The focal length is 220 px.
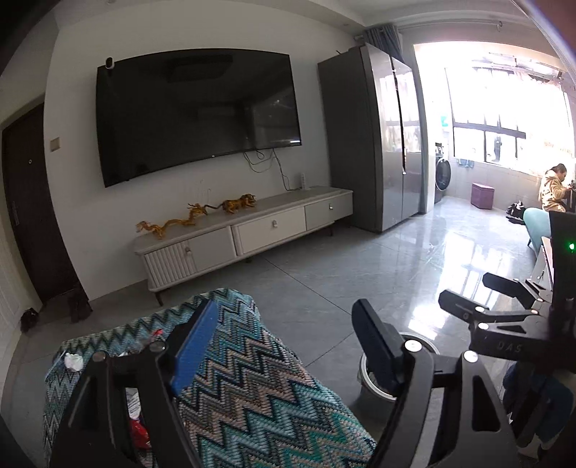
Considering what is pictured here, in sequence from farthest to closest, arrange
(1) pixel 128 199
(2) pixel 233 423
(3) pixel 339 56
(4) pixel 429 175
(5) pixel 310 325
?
1. (4) pixel 429 175
2. (3) pixel 339 56
3. (1) pixel 128 199
4. (5) pixel 310 325
5. (2) pixel 233 423

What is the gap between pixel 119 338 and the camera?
0.389 metres

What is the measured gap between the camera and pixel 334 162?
2.067 m

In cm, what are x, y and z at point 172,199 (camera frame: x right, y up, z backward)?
(-77.3, 29.7, -136.3)

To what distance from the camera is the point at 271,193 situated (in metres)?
1.840

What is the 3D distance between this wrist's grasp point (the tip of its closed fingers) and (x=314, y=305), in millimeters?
1089

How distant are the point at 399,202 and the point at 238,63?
189.2 centimetres

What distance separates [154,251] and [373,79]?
6.655 ft

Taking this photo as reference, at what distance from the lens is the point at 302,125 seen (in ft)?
5.982

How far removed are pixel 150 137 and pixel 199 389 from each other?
4.703 ft

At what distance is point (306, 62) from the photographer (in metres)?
1.613

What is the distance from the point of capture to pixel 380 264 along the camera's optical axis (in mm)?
1447

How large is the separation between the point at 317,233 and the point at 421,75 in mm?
2270

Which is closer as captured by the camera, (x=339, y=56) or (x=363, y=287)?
(x=363, y=287)

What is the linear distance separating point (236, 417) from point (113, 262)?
150.3 cm

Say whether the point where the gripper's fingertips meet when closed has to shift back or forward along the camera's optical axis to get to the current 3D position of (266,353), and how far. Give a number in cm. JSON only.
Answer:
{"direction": "forward", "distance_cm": 23.5}

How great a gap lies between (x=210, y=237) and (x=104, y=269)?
86.5cm

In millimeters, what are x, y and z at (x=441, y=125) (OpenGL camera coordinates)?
(2590, 1941, -2585)

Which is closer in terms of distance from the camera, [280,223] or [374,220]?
[280,223]

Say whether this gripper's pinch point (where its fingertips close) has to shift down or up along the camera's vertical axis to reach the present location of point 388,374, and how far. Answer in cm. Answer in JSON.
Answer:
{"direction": "down", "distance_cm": 1.7}

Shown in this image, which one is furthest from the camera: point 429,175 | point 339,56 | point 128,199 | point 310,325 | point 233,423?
point 429,175

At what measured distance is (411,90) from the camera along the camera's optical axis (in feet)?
5.394

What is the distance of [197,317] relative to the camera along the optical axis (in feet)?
0.319

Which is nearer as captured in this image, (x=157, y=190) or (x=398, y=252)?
(x=157, y=190)

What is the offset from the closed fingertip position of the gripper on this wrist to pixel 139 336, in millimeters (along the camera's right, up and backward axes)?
(-344, -186, -276)

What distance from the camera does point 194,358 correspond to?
0.270ft

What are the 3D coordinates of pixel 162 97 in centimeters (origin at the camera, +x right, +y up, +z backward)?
(-80.8, 95.7, -105.9)
